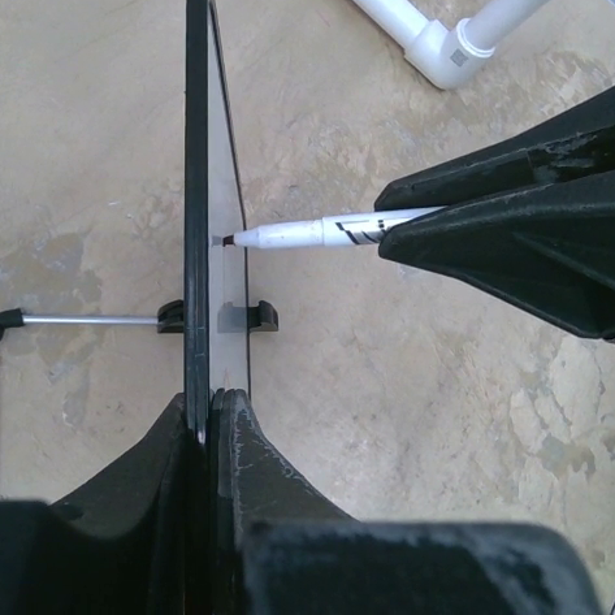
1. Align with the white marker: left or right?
Right
